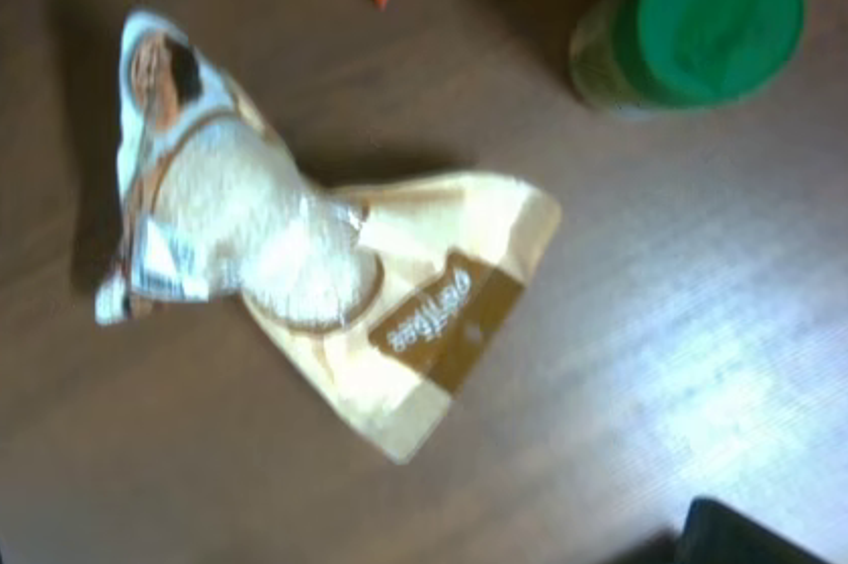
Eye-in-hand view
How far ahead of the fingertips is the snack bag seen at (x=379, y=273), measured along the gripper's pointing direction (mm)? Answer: approx. 215 mm
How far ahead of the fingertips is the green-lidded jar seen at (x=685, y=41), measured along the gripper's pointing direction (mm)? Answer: approx. 203 mm
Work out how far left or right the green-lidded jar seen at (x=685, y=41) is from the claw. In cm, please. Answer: 13.2 cm to the right
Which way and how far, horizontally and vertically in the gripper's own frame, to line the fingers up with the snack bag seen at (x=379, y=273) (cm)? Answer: 1.5 cm to the right and 4.9 cm down
